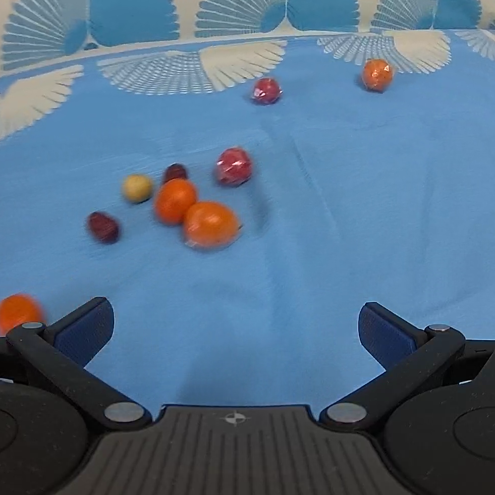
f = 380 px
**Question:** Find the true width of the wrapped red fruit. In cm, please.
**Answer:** 3.2

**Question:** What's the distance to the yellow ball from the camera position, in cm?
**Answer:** 31.5

